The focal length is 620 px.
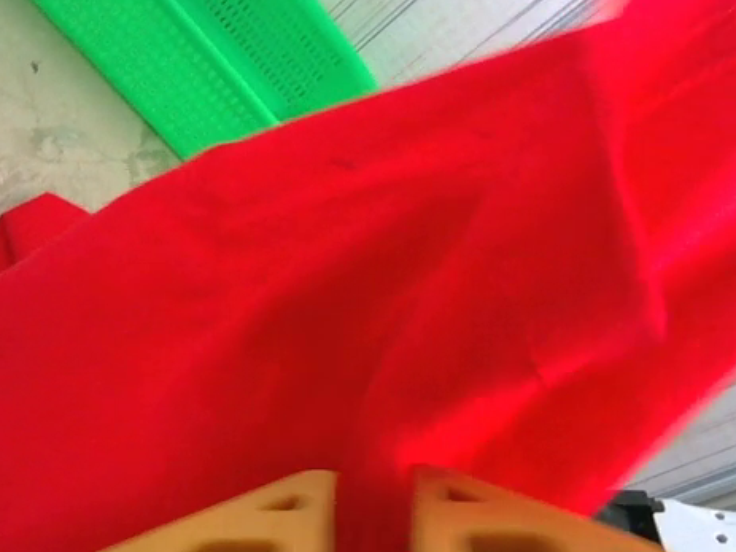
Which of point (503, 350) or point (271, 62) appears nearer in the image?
point (503, 350)

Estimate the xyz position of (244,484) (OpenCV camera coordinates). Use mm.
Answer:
(-22, 36, 108)

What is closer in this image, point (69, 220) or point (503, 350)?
point (503, 350)

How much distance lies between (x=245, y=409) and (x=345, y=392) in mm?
19

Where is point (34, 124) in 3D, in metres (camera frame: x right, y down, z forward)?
(-0.207, -0.093, 0.377)

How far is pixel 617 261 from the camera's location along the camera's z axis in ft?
0.274

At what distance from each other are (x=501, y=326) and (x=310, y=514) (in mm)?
35

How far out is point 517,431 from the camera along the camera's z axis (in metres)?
0.092

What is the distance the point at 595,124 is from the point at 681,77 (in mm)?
15

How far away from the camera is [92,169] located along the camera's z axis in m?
0.398

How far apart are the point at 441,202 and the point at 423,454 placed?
0.118 feet

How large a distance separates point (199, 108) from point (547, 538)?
41.4 centimetres

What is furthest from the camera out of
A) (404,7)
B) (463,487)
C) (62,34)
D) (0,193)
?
(404,7)

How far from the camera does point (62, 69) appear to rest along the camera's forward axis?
1.387ft

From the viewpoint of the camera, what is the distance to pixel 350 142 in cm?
9.3

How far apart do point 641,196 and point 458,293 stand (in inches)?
1.14

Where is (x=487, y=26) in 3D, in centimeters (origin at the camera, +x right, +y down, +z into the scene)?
(11.6, -24.2, 59.6)

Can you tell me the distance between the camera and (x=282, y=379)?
105mm

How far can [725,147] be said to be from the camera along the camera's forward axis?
0.085m

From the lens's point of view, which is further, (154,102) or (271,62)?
(271,62)

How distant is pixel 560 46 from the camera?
85mm

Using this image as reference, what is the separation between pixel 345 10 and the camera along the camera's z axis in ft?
2.033

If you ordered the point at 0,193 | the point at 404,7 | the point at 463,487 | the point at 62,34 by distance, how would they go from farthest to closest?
the point at 404,7 > the point at 62,34 > the point at 0,193 > the point at 463,487
